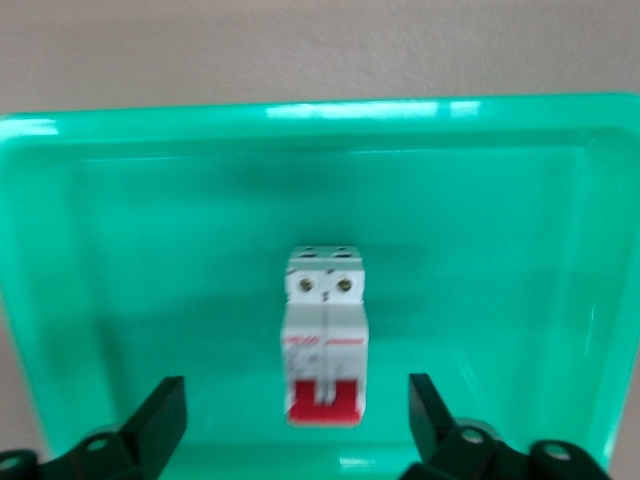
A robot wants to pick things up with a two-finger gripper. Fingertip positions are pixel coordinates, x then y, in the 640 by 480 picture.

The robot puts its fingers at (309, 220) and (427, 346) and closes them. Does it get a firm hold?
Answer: No

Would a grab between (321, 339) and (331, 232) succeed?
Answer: No

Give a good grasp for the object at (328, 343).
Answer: [[267, 328], [384, 328]]

